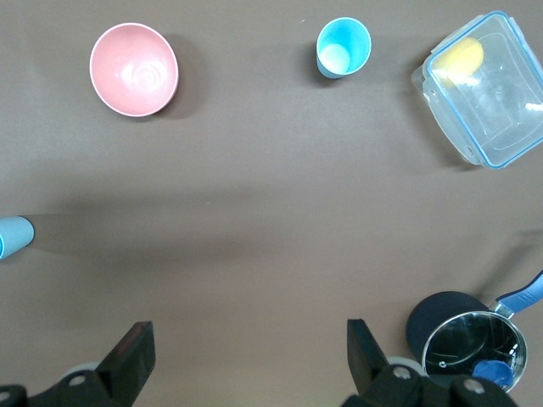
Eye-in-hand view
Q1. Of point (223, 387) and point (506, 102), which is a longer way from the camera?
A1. I'd go with point (223, 387).

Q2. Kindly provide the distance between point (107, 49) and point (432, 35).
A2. Straight line: 0.518m.

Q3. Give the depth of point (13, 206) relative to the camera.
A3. Depth: 0.588m.

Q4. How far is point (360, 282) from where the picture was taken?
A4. Its depth is about 0.605m.

